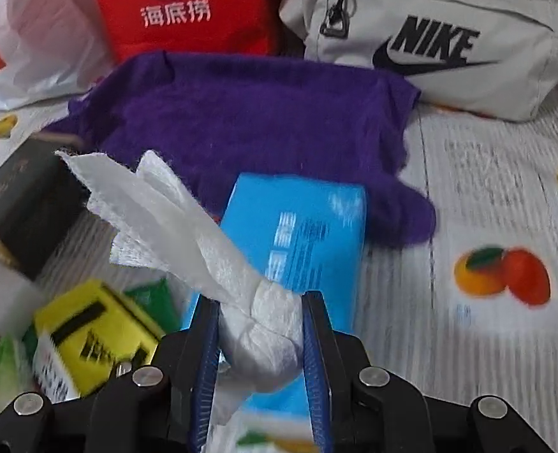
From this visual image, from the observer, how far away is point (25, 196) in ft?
0.877

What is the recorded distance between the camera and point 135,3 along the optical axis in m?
0.419

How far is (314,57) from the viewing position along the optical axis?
425mm

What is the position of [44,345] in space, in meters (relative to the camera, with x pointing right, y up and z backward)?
(-0.146, -0.077, -0.207)

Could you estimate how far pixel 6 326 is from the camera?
0.232 m

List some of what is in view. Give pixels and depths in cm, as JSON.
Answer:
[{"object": "purple towel", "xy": [253, 120], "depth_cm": 40.1}, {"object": "dark box", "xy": [30, 209], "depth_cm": 26.9}, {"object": "blue tissue pack", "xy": [298, 241], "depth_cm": 22.3}, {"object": "green packet", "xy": [1, 368], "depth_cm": 20.2}, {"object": "yellow packet", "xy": [90, 343], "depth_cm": 21.8}, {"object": "crumpled white plastic bag", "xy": [189, 228], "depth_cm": 12.5}]

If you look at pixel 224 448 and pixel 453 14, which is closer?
pixel 224 448

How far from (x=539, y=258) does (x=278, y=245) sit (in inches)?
8.54

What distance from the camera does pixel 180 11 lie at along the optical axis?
1.388 feet

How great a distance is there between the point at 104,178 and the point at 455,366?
227 millimetres

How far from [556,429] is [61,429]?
267 mm

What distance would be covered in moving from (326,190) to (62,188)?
8.77 inches

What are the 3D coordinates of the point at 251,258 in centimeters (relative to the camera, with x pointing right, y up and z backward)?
(-1.5, -1.8, -21.9)

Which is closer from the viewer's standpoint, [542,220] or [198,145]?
[542,220]

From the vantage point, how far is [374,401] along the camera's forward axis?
72 mm

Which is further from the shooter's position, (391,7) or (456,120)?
(456,120)

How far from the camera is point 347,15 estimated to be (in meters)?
0.376

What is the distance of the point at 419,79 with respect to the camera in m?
0.385
